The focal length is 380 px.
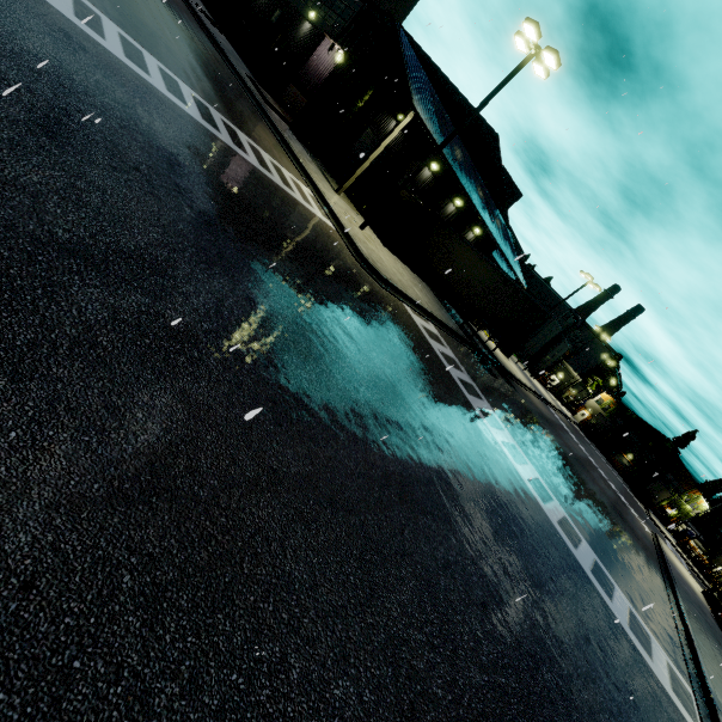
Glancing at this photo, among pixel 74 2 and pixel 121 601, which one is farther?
pixel 74 2

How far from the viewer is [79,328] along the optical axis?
3278 mm

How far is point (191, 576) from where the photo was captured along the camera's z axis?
2.69 metres

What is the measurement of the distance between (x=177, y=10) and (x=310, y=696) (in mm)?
31195

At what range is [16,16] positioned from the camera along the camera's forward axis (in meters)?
6.10

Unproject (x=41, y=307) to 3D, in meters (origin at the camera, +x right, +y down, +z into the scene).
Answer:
(-2.65, -0.44, 3.12)

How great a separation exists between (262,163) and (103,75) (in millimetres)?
5929

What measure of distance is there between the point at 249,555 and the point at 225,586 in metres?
0.33

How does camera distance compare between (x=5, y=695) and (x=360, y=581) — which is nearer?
(x=5, y=695)

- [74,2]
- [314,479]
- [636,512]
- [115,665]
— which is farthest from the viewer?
[636,512]

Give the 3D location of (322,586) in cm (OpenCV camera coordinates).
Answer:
(-36, 205, 350)

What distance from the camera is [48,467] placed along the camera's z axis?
2438mm

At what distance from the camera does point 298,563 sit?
11.3ft

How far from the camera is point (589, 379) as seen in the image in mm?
76733

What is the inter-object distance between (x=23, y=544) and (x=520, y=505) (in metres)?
10.3

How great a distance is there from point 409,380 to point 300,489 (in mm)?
5877

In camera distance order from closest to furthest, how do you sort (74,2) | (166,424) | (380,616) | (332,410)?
(166,424)
(380,616)
(332,410)
(74,2)

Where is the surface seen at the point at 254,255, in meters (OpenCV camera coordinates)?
(-2.04, -2.02, 7.23)

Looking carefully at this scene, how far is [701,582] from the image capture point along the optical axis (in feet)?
149

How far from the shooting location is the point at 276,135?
18837mm

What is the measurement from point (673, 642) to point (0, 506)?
62.3 ft

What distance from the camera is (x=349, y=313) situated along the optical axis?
941cm

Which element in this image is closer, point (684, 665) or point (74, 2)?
point (74, 2)
